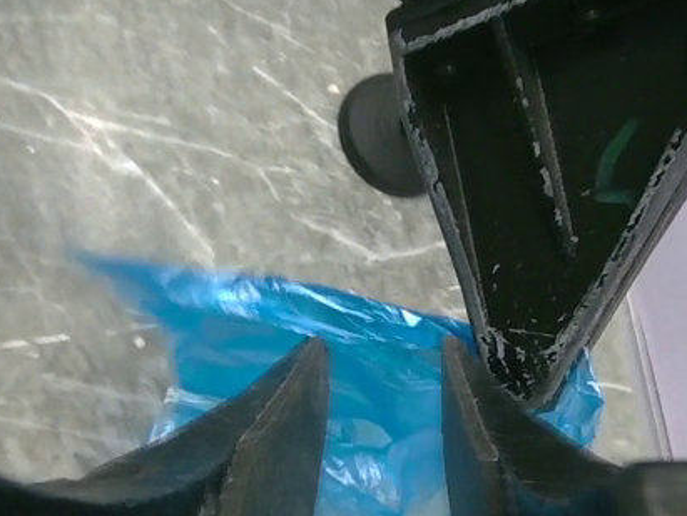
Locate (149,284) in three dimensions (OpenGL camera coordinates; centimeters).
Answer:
(-13.0, -1.8, -45.8)

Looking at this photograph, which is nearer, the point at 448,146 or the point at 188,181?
the point at 448,146

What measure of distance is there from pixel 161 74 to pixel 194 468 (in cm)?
46.1

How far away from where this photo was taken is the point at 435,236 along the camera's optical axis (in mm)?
567

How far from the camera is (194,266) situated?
473 millimetres

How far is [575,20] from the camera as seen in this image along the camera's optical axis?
12.3 cm

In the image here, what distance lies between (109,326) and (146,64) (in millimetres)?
192

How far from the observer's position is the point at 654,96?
0.121m

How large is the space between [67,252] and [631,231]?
0.395m

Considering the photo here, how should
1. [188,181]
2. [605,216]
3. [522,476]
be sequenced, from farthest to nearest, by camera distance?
[188,181] → [605,216] → [522,476]

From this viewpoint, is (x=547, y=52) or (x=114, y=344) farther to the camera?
(x=114, y=344)

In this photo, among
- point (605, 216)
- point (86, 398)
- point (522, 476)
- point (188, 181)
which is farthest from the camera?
point (188, 181)

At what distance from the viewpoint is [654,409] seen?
2.085ft

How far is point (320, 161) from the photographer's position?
0.536 metres

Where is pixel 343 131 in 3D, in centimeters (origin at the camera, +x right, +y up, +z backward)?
(0.1, 10.4, -54.6)

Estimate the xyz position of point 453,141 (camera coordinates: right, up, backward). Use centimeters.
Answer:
(2.4, 2.6, -14.3)

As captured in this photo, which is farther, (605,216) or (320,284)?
(320,284)

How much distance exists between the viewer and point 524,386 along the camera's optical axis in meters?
0.137

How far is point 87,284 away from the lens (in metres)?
0.442

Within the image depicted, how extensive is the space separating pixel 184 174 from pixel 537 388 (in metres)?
0.393

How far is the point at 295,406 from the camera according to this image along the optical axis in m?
0.103

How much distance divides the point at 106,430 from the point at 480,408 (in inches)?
14.87

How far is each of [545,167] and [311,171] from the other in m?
0.409
